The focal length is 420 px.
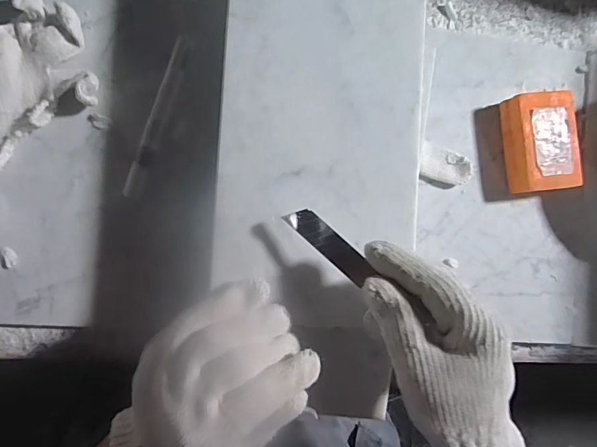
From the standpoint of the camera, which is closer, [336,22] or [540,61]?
[336,22]

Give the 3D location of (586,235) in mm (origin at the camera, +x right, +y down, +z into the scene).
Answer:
(292, 11, 439)

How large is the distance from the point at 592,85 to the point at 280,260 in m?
0.392

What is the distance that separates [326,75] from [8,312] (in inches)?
12.49

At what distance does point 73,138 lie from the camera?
1.118ft

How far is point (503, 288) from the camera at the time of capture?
0.424m

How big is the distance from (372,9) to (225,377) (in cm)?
28.1

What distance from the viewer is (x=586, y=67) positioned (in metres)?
0.445

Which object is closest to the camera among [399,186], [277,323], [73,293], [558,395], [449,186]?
[277,323]

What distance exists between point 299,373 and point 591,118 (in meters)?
0.408

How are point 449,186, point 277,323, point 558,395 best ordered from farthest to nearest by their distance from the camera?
1. point 558,395
2. point 449,186
3. point 277,323

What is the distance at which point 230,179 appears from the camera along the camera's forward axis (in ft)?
0.946

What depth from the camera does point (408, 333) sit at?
25.0 centimetres

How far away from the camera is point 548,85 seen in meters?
0.433

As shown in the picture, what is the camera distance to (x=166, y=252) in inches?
13.88

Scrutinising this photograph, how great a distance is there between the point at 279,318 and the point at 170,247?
129 mm

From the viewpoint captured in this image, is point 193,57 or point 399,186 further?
point 193,57

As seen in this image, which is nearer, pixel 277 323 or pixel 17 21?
pixel 277 323

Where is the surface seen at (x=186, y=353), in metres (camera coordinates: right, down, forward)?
(-0.070, 0.080, 0.256)

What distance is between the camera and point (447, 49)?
409 mm

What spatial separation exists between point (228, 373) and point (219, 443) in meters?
0.038

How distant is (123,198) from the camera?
0.343 metres

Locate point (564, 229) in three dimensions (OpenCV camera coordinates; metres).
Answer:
(0.272, 0.005, 0.441)
